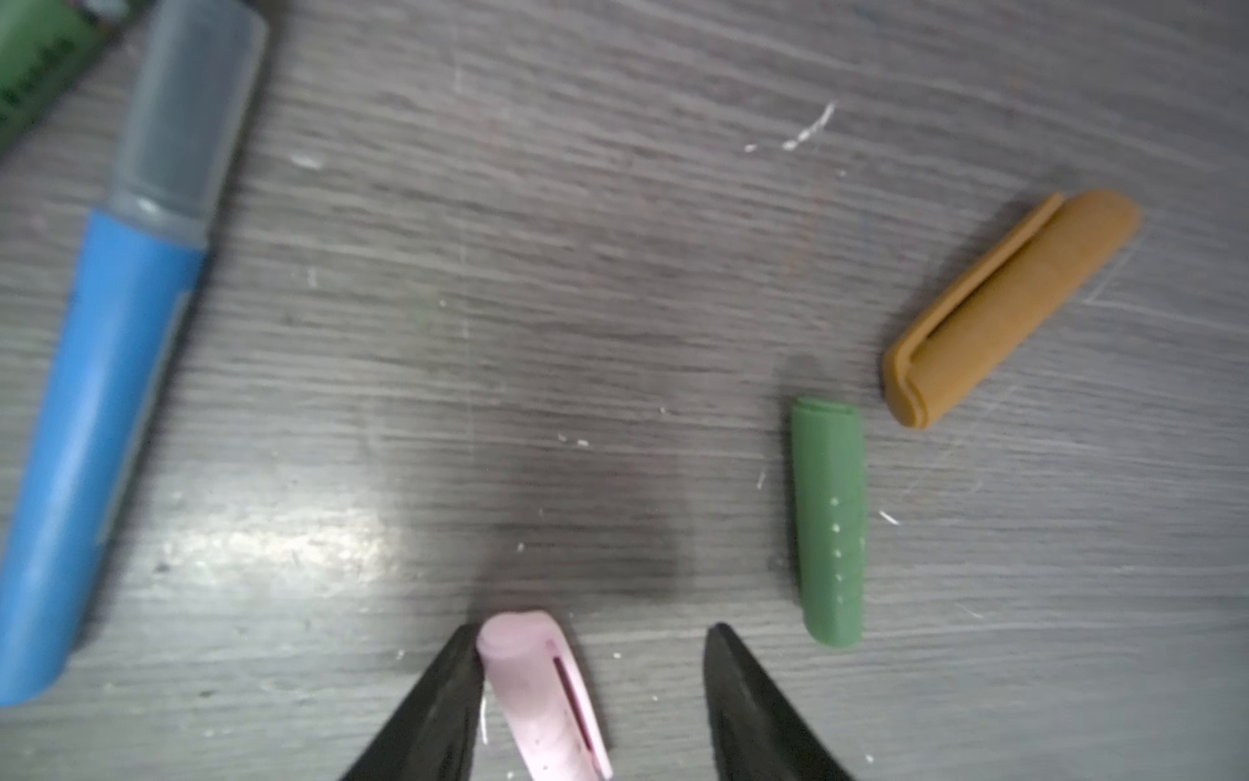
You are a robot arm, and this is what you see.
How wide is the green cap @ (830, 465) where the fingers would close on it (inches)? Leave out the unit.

0.6

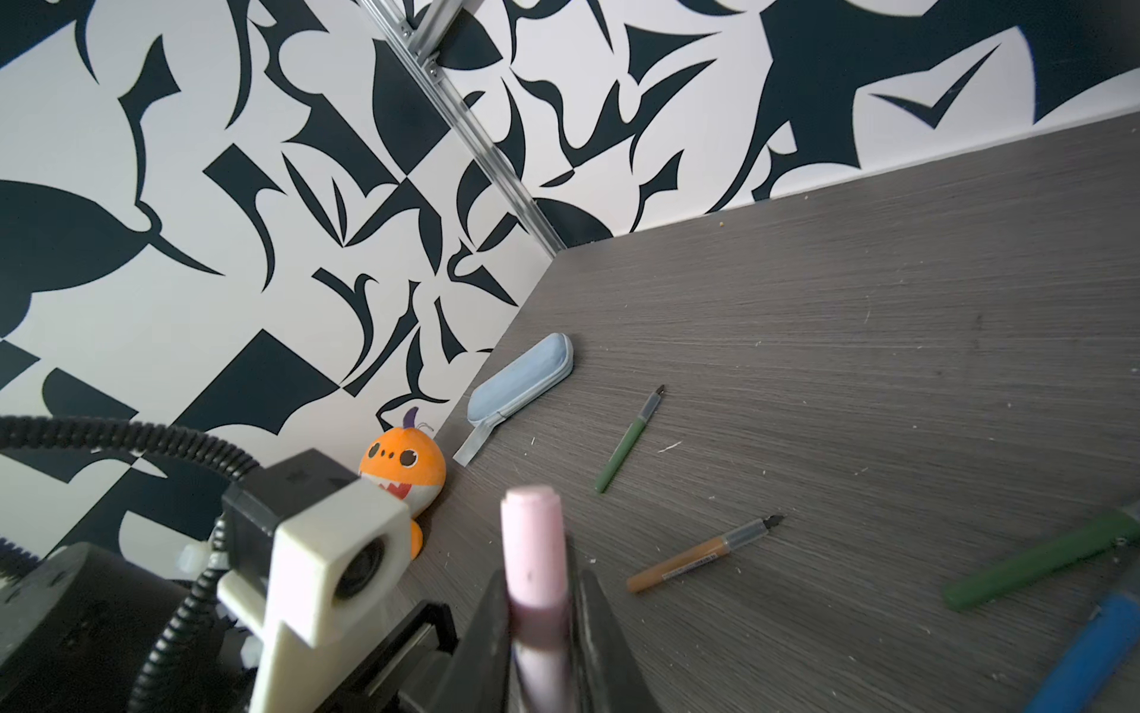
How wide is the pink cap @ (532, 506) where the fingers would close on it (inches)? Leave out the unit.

0.5

